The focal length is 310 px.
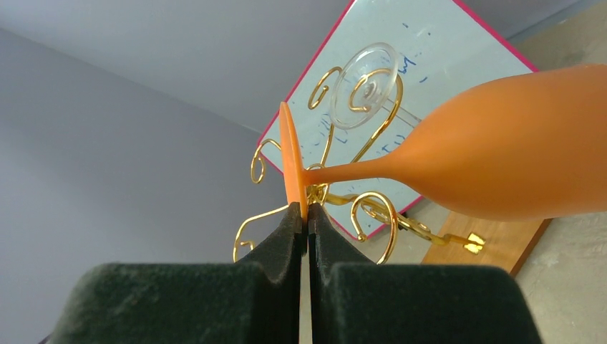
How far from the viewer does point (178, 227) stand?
0.785 m

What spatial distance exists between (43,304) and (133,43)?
580 millimetres

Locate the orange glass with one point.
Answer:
(501, 158)

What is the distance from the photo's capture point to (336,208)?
62.7 centimetres

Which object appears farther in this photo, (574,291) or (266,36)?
(266,36)

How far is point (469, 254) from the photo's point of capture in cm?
45.1

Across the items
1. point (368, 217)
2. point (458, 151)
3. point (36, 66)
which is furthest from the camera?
point (36, 66)

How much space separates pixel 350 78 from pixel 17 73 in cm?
81.3

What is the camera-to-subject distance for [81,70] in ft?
2.452

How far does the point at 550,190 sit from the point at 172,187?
0.807 meters

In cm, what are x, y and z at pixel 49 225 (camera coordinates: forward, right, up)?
(64.6, -54.8, -10.1)

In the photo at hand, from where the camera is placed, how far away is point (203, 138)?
87.7 cm

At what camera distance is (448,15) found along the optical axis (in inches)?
16.20

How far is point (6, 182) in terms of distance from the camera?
2.059 feet

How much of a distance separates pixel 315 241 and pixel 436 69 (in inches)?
16.97

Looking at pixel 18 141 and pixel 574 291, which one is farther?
pixel 18 141

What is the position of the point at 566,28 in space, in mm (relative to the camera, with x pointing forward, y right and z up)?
(446, 374, 216)

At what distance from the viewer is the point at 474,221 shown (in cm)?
45.9
